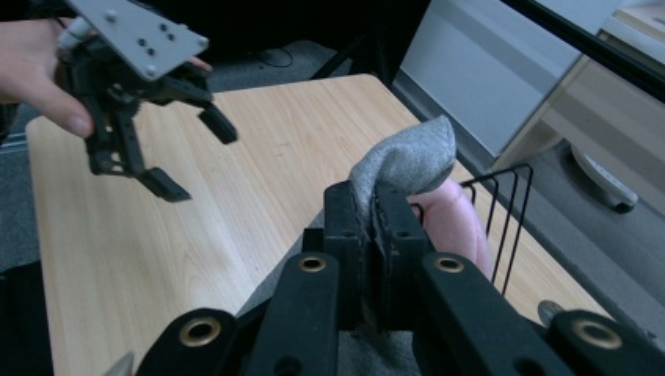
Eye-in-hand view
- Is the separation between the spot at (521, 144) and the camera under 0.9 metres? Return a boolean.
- False
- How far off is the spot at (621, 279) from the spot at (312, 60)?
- 1.7 metres
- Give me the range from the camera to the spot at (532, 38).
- 1.3 metres
